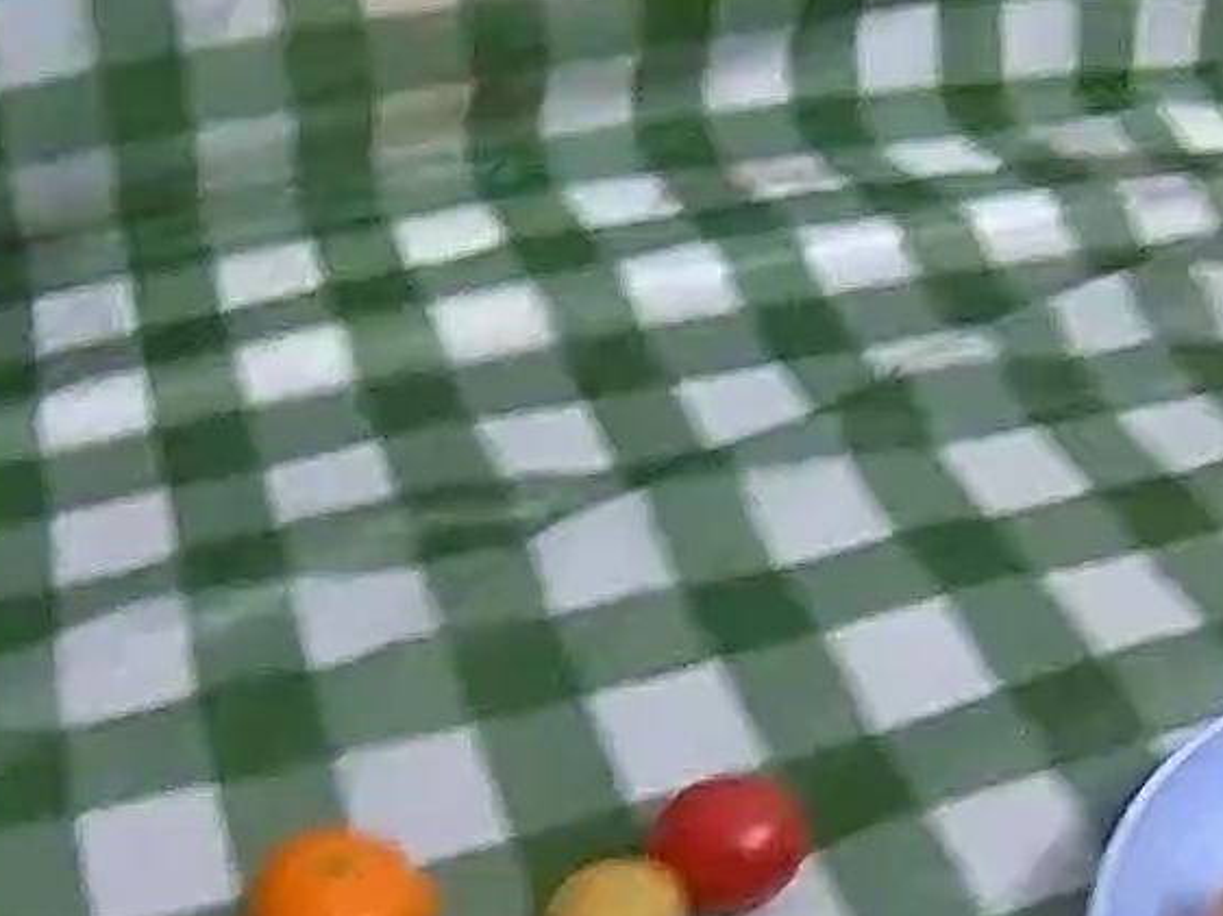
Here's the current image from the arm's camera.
Operator: If the red tomato near (x=730, y=843) and the orange near (x=342, y=910) swapped places, which way would the red tomato near (x=730, y=843) have to move across the image, right or left?
1: right 2: left
Robot: 2
Operator: If a tape measure were stretched from the red tomato near (x=730, y=843) to the orange near (x=342, y=910), which way would it unroll in the image, right or left?
1: right 2: left
Robot: 2
